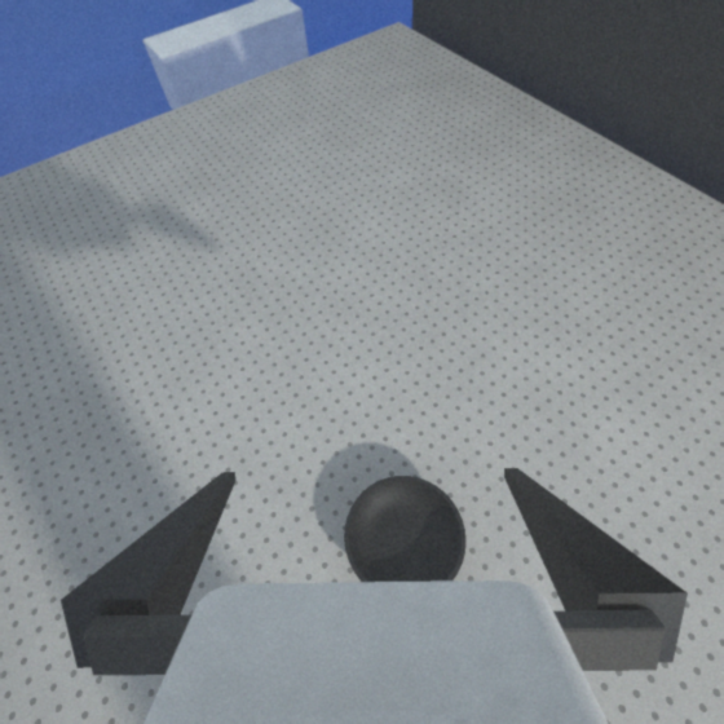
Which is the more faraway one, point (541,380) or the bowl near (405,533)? point (541,380)
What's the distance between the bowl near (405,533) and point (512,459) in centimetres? 9.9
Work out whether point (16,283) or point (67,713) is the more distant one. point (16,283)
